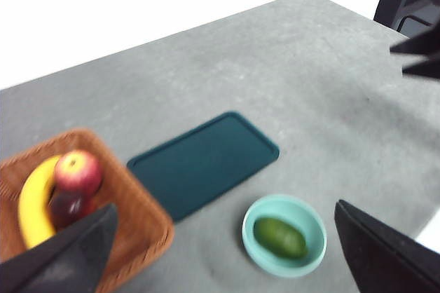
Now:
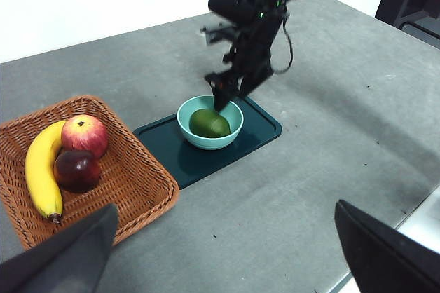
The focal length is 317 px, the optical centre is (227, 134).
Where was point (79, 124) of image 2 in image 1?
[71, 163]
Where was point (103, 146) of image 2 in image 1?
[96, 183]
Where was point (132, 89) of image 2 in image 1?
[127, 114]
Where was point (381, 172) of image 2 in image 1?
[382, 195]
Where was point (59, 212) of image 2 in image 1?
hidden
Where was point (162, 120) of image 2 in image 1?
[156, 148]
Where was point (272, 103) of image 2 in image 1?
[270, 122]
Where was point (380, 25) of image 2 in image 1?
[379, 29]
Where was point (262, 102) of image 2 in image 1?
[259, 122]
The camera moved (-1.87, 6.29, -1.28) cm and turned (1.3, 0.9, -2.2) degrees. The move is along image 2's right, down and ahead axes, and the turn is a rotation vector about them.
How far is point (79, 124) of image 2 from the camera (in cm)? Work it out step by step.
Match in image 1: (71, 163)
Lens distortion: small
Without the rotation = (71, 163) rotated by (-1.3, -0.9, 2.2) degrees = (63, 164)
Parallax in y = 164 - 124 = 40 px
Pixels from centre = 164 - 134 = 30 px
Depth = (focal length × move down - pixels from centre × move ahead) / parallax = (317 × 6.29 - 30 × (-1.28)) / 40 = (1993.93 - (-38.4)) / 40 = 2032.33 / 40 = 50.8 cm
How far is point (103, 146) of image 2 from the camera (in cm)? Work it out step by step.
Match in image 1: (96, 183)
Lens distortion: small
Without the rotation = (96, 183) rotated by (-1.3, -0.9, 2.2) degrees = (88, 186)
Parallax in y = 186 - 146 = 40 px
Pixels from centre = 186 - 134 = 52 px
Depth = (focal length × move down - pixels from centre × move ahead) / parallax = (317 × 6.29 - 52 × (-1.28)) / 40 = (1993.93 - (-66.56)) / 40 = 2060.49 / 40 = 51.5 cm
